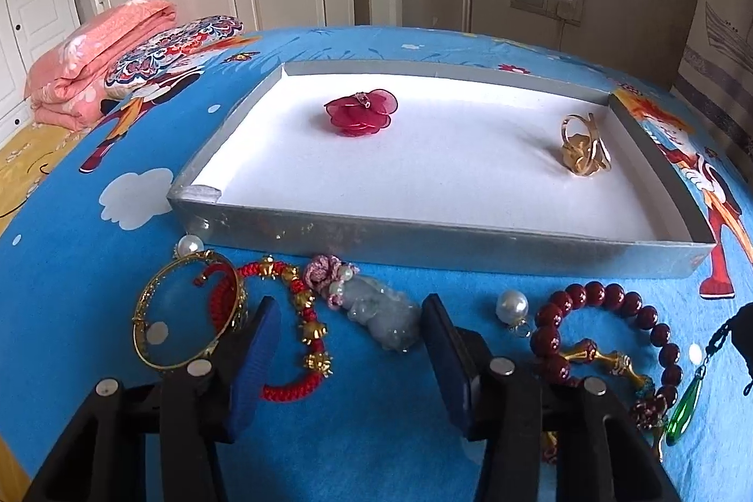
**Question:** Applying a synthetic depth-of-field filter focused right near the lens, which would lose less detail, the red flower @ <360, 110> or the pale jade pendant? Answer in JSON.
**Answer:** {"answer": "the pale jade pendant"}

**Question:** If the robot collected items in top-down order as shown in the photo, which of the pale jade pendant or the red flower @ <360, 110> would be collected earlier? Answer in JSON.
**Answer:** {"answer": "the red flower"}

